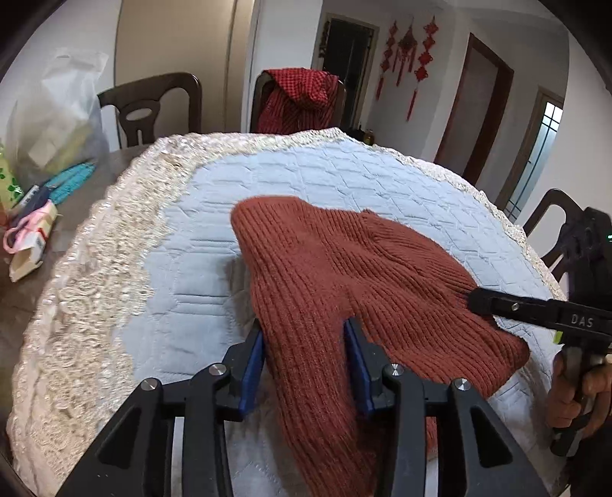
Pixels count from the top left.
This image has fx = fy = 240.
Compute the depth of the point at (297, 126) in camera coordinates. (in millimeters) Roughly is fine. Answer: 864mm
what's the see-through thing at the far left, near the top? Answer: it's a clear plastic bag with some stuff in it.
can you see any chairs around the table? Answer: yes, a few
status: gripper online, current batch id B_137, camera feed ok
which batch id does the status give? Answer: B_137
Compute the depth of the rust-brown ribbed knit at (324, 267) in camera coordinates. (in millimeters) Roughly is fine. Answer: 141mm
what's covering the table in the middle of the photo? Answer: a pale quilted cloth with lace edging
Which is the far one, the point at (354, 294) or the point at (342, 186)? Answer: The point at (342, 186)
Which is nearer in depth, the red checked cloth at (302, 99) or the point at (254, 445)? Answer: The point at (254, 445)
